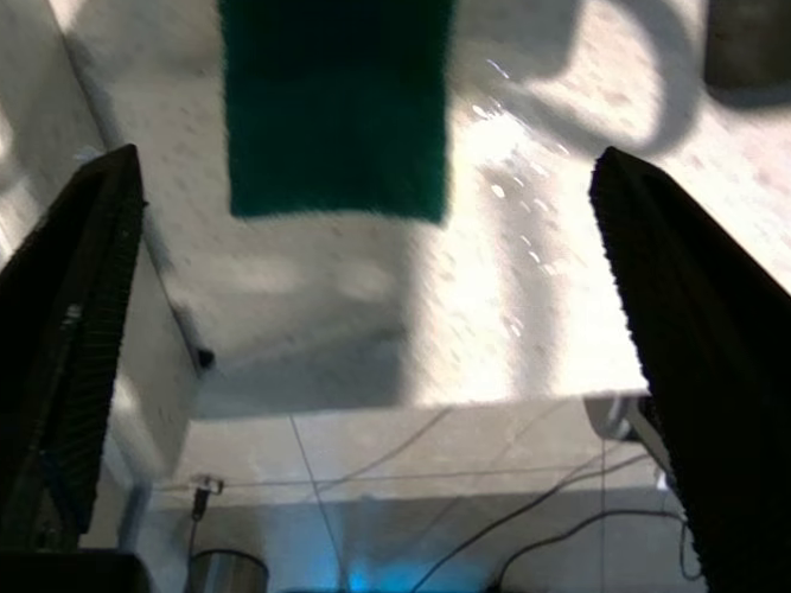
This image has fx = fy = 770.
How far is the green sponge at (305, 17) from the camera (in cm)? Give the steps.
Real span ≈ 5.7 cm
Endpoints: (218, 15), (450, 22)
Apparent span = √((450 − 218)² + (22 − 15)²) = 232 px
Depth = focal length × real span ÷ apparent span = 770 × 5.7 ÷ 232 = 18.9 cm
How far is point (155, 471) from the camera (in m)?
0.235
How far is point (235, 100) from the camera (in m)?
0.200
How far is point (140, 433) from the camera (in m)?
0.225
